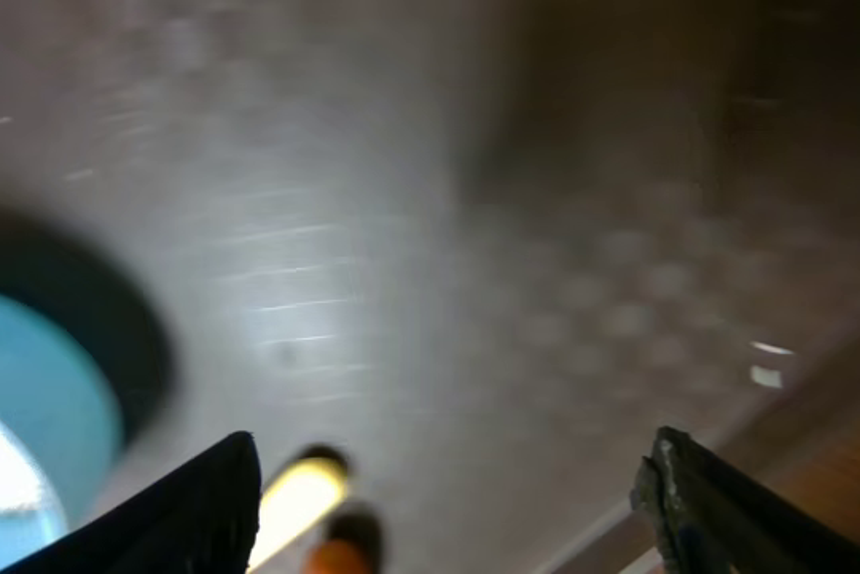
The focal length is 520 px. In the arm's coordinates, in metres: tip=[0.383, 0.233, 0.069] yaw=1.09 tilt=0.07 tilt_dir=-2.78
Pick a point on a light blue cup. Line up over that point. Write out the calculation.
Light blue cup: pixel (15, 364)
Spot straight below the gripper: (458, 303)
Offset right in the image ≈ -0.136 m
Offset up in the image ≈ -0.016 m
Image right, in the arm's axes = (cos(yaw), sin(yaw)) = (cos(1.09), sin(1.09)) = (0.462, 0.887)
Image up, in the arm's axes = (-sin(yaw), cos(yaw)) = (-0.887, 0.462)
Move = offset right × image right + offset up × image up = -0.136 × (0.462, 0.887) + (-0.016) × (-0.887, 0.462) = (-0.049, -0.128) m
New position = tip + move = (0.383, 0.233) + (-0.049, -0.128) = (0.334, 0.105) m
Distance to move = √((-0.049)² + (-0.128)²) = 0.137 m
Lined up before moving (within 0.02 m)? 0.137 ≥ 0.02, so no
